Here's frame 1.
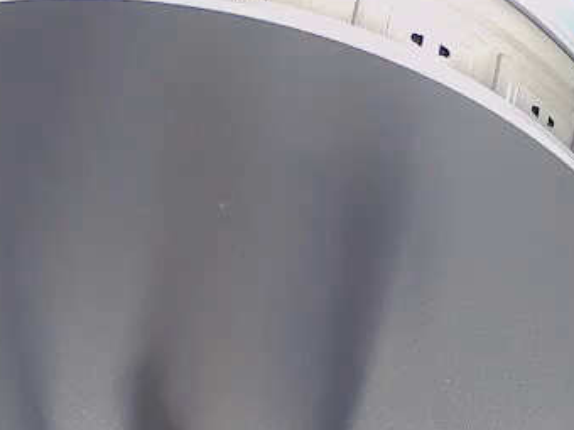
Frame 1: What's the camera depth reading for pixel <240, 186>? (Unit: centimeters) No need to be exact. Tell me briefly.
Looking through the camera, pixel <240, 186> is about 9 cm away.
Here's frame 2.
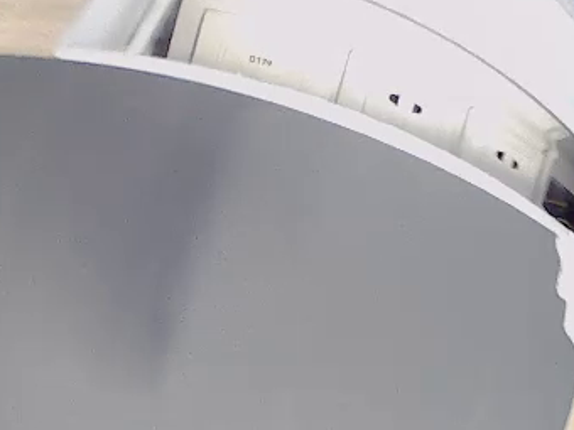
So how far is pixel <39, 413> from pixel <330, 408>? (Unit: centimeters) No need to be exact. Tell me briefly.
The estimated distance from pixel <330, 408> to pixel <39, 413> is 9 cm.
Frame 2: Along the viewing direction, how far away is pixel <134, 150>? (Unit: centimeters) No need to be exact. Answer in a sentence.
The estimated depth of pixel <134, 150> from the camera is 15 cm.
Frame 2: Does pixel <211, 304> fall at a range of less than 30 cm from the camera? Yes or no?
yes
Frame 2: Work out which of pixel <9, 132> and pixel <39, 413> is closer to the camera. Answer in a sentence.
The nearer to the camera, of pixel <9, 132> and pixel <39, 413>, is pixel <39, 413>.
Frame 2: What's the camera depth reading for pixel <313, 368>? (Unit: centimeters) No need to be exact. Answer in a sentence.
As far as I can tell, pixel <313, 368> is 14 cm from the camera.
